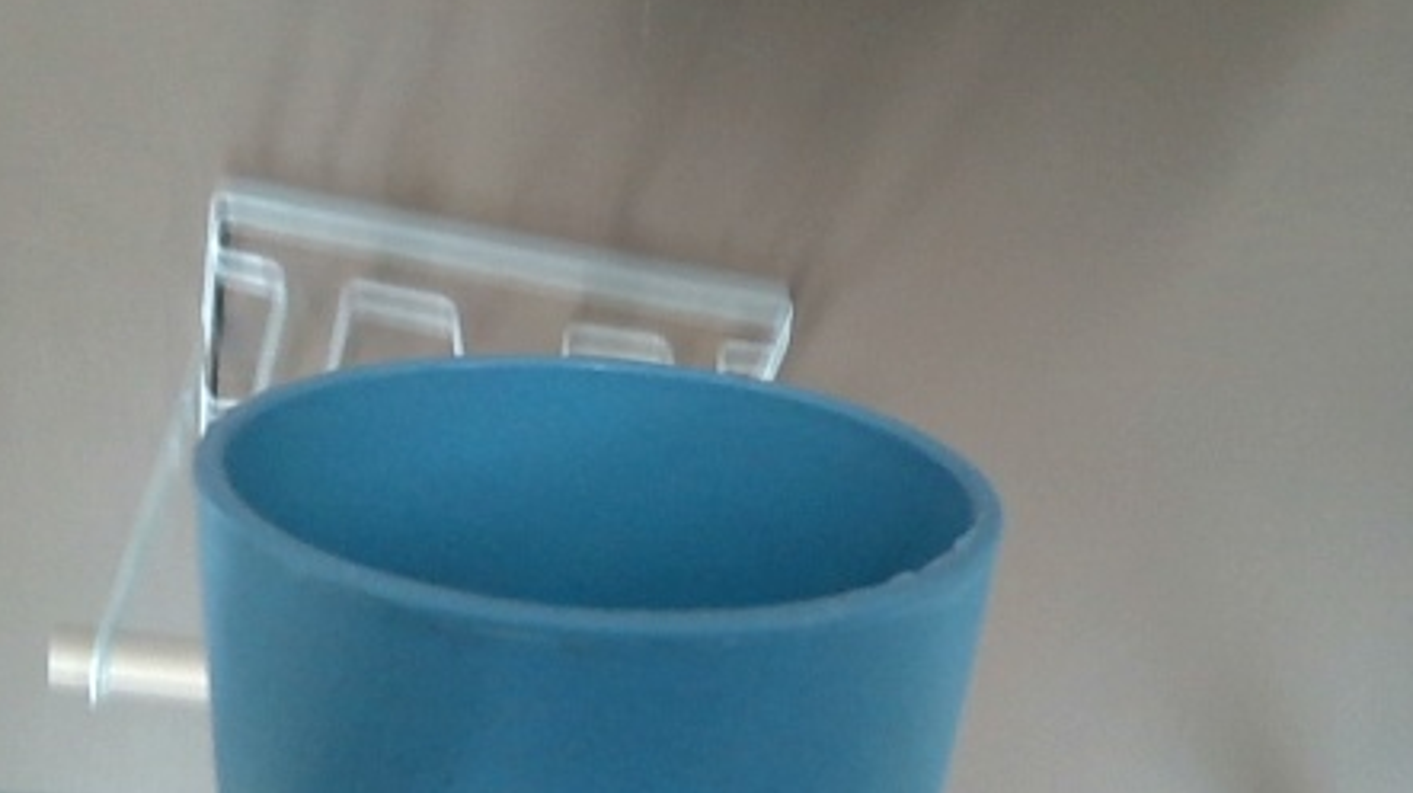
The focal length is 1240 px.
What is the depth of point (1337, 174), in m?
0.475
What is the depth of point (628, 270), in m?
0.482
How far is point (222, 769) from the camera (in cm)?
11.1
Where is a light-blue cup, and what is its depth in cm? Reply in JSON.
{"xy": [593, 650], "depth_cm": 8.6}
